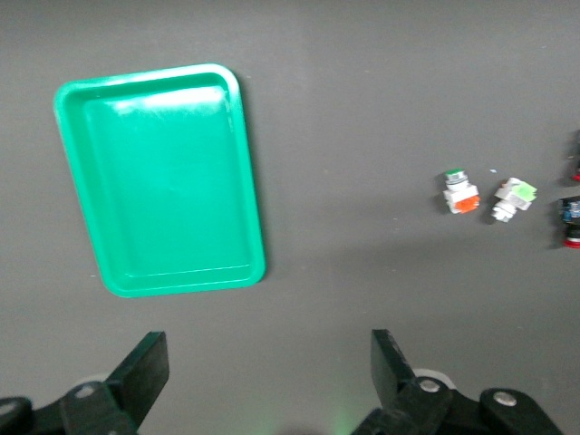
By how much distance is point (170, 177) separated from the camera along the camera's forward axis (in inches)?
21.39

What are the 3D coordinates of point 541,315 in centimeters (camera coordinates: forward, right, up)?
(59.1, 42.2, -16.0)

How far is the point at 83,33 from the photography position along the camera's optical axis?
493 mm

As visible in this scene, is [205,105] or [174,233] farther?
[174,233]

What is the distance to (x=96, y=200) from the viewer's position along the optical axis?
543 mm

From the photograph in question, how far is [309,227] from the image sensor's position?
56.0 centimetres

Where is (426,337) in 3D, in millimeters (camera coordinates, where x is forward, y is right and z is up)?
(608, 233, -202)

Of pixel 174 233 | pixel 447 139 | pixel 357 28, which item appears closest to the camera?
pixel 357 28

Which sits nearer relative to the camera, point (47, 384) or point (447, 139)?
point (447, 139)

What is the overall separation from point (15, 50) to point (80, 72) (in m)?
0.092

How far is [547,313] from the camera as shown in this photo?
589 millimetres

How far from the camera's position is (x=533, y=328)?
0.598 meters

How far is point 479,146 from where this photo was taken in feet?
1.700

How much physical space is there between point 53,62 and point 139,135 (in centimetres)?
15.4

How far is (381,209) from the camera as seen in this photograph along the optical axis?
54.9cm

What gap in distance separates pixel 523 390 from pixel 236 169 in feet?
2.108

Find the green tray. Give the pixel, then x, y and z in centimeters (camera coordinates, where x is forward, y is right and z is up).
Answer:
(159, 177), at (54.4, -20.8, 6.9)

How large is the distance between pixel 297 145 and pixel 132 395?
1.465 feet
